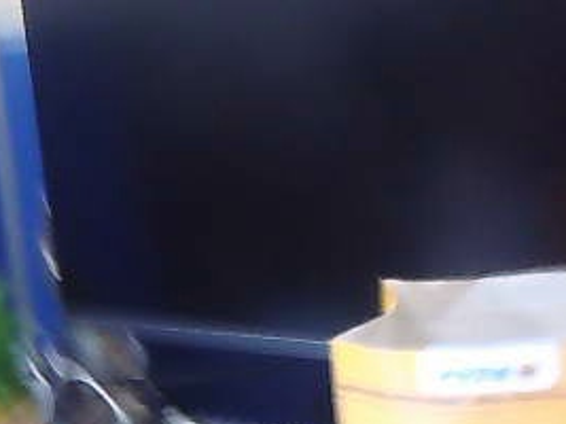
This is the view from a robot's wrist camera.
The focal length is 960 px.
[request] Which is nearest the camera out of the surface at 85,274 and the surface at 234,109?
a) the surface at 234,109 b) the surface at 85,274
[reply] a) the surface at 234,109
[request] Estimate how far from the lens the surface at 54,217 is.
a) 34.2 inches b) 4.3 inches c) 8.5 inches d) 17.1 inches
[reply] a) 34.2 inches
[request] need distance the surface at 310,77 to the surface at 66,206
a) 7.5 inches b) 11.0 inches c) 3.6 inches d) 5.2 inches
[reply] b) 11.0 inches
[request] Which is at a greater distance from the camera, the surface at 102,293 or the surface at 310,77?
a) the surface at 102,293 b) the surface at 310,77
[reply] a) the surface at 102,293
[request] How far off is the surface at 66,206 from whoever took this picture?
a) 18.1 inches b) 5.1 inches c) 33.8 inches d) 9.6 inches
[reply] c) 33.8 inches
